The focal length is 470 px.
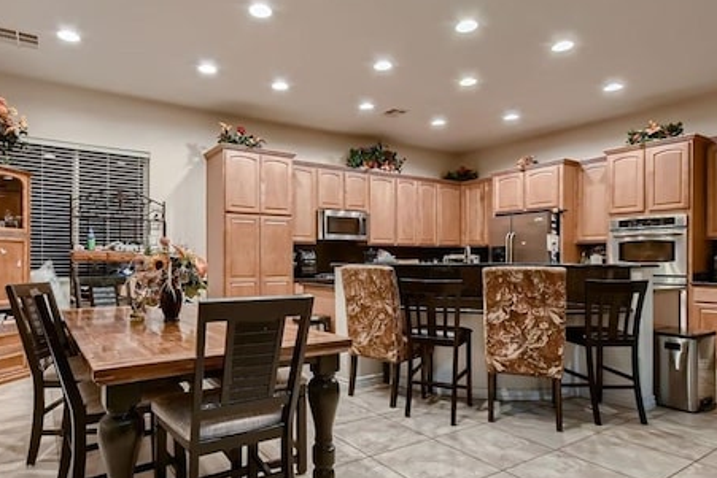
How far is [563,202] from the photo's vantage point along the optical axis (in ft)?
21.3

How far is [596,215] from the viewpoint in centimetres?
644

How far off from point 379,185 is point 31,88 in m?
4.41

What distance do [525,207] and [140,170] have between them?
512 cm

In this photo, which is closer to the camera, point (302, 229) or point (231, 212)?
point (231, 212)

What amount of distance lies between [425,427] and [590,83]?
4070mm

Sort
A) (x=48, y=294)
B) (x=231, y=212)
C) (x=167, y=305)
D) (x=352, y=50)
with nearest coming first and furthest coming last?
(x=48, y=294), (x=167, y=305), (x=352, y=50), (x=231, y=212)

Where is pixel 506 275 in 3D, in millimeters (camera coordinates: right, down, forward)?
(954, 244, 3189)

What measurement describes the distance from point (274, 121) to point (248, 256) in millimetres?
2015

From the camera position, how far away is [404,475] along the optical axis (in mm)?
2396

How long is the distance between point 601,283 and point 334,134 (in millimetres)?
4518

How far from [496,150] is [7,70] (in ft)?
22.0

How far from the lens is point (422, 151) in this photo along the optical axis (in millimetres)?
7977

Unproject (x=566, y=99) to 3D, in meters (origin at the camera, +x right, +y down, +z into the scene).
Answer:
(2.36, -1.60, 5.72)

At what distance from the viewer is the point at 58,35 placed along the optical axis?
142 inches

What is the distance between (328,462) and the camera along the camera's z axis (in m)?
2.03

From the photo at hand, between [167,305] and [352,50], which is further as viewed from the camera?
[352,50]

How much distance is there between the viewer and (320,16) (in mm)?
3573

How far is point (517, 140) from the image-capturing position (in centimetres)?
758

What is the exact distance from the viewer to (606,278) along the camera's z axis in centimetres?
357

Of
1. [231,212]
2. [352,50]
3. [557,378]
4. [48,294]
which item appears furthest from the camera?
[231,212]

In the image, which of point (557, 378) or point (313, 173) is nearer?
point (557, 378)

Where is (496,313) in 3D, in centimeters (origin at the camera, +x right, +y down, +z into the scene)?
(91, 50, 323)
